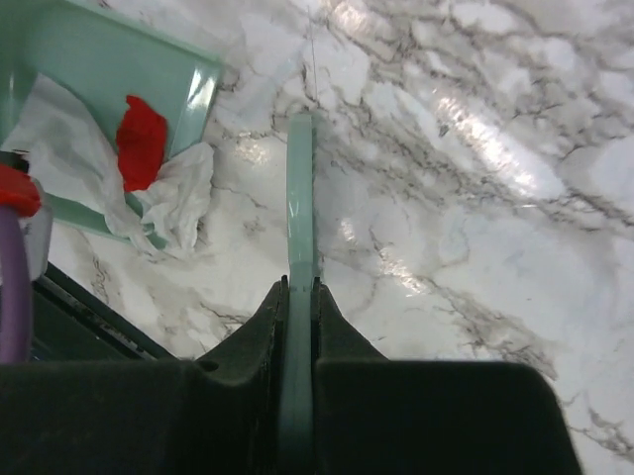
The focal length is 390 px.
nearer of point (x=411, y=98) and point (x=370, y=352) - point (x=370, y=352)
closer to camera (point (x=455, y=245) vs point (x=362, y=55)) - point (x=362, y=55)
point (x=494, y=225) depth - 254 millimetres
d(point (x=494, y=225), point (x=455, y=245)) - 28 millimetres
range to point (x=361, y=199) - 259 millimetres
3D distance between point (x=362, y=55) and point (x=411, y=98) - 38 millimetres
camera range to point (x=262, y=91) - 241 millimetres
